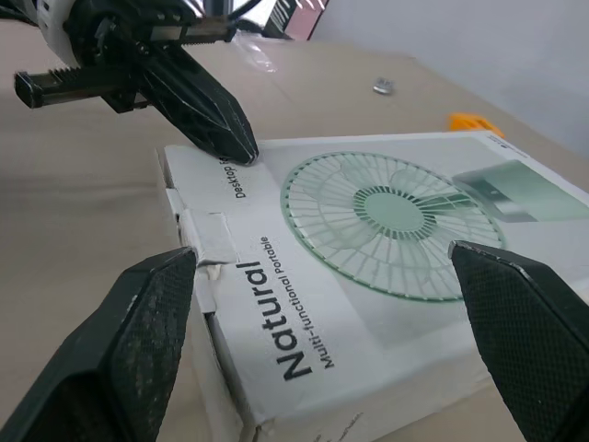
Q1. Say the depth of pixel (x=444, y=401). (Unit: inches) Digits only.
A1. 6.4

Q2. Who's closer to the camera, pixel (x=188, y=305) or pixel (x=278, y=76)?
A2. pixel (x=188, y=305)

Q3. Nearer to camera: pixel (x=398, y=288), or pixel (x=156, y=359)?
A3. pixel (x=156, y=359)

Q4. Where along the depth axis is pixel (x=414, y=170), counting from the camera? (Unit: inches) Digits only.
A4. 8.1

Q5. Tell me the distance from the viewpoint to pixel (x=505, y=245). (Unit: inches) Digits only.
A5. 6.6

